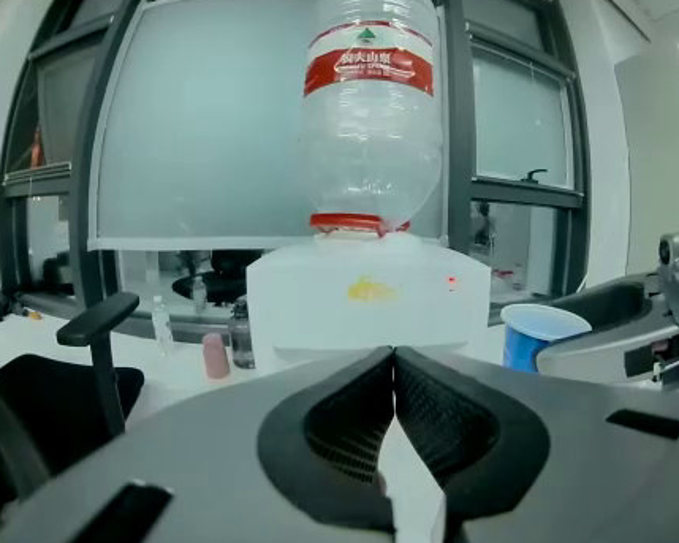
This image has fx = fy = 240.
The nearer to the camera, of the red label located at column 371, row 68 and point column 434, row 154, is the red label located at column 371, row 68.
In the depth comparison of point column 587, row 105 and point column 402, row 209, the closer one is point column 402, row 209.
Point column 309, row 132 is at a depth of 29.4 cm.
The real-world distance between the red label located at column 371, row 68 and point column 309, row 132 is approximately 11.7 cm.
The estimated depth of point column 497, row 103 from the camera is 81.5 cm.
